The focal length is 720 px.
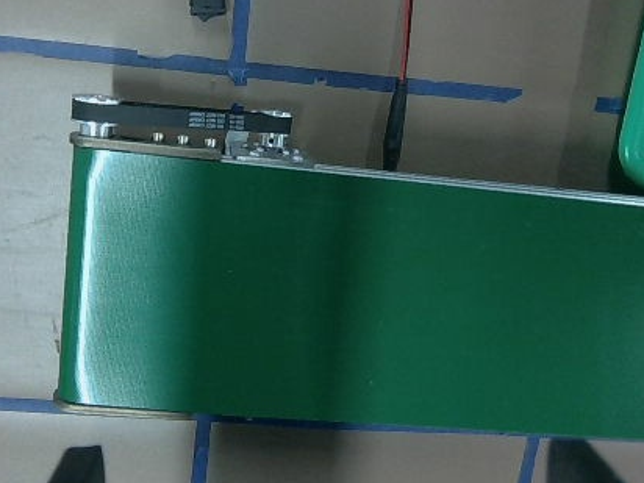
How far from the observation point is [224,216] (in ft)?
1.291

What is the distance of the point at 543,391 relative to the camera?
0.453 metres

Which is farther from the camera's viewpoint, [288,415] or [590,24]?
[590,24]

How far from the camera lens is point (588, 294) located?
0.441m

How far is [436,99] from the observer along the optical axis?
18.53 inches

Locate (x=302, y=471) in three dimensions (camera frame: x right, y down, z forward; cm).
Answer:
(-1.5, 16.3, 52.8)

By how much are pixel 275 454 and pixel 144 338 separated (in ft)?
0.544

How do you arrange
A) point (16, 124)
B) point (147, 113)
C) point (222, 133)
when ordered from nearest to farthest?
point (147, 113) → point (222, 133) → point (16, 124)

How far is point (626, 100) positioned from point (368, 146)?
169 millimetres

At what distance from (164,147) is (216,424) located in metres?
0.219

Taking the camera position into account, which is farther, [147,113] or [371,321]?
[371,321]

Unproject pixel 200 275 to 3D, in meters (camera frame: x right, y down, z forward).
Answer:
(-0.067, 0.019, 0.400)

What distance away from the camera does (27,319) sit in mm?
468

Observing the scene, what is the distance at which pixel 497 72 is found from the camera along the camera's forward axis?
47.2 cm

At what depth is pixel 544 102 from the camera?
48.2cm

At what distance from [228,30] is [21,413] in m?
0.291

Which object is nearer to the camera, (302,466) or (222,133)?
(222,133)

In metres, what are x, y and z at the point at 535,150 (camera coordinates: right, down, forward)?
(0.141, -0.060, 0.490)

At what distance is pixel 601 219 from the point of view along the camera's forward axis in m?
0.429

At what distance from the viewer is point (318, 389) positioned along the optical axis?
1.406 feet

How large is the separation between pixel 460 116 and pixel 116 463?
33.3 cm

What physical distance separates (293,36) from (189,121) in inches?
3.80

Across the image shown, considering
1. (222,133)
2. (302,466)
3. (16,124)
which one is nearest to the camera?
(222,133)
